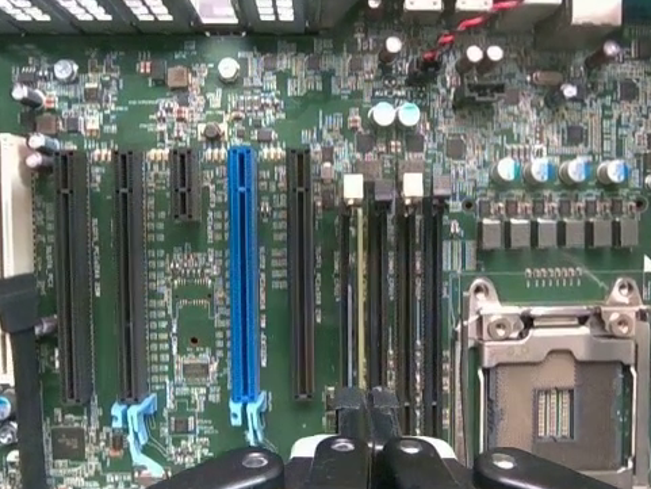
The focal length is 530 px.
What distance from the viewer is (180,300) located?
0.198 metres

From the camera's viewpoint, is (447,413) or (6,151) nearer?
(6,151)

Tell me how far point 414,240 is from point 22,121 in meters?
0.148

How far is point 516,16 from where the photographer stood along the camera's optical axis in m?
0.178

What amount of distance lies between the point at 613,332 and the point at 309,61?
0.151 metres

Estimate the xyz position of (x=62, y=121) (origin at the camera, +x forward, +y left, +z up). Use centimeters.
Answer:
(19.2, 9.5, 4.5)

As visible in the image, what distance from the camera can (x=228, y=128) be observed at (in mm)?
194

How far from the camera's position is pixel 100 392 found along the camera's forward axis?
0.199 meters

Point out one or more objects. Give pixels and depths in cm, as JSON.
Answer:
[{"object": "processor socket", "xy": [552, 397], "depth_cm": 20.1}]

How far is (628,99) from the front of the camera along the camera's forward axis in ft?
0.644

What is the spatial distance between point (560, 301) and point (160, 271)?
5.92 inches

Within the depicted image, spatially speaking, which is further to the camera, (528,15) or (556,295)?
(556,295)

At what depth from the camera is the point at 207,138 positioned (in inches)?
7.62

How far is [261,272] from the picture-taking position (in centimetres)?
19.8

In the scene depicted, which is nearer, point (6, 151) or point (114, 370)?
point (6, 151)

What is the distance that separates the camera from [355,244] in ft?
0.641

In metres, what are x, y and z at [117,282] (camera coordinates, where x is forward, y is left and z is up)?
(0.194, 0.075, -0.014)

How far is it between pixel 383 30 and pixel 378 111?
3.2cm
